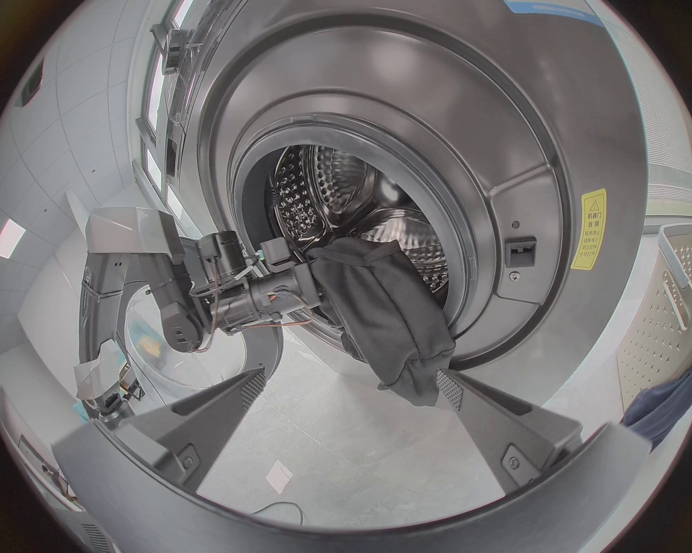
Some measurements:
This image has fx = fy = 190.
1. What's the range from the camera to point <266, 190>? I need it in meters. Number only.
0.252
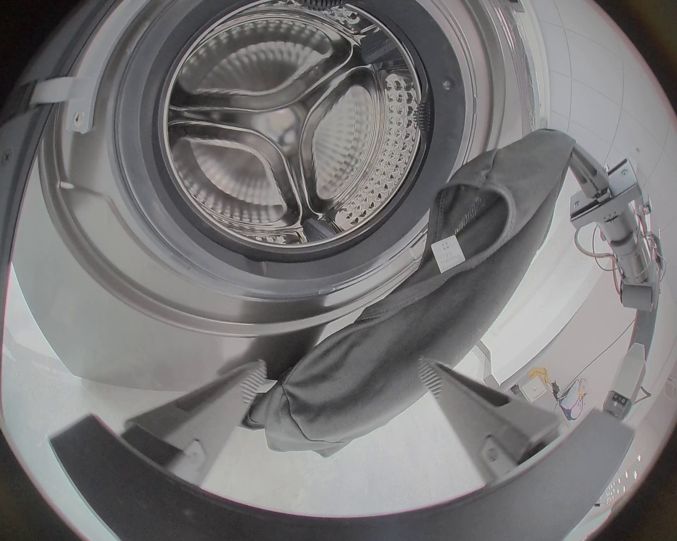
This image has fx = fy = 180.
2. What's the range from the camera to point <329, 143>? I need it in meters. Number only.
0.376
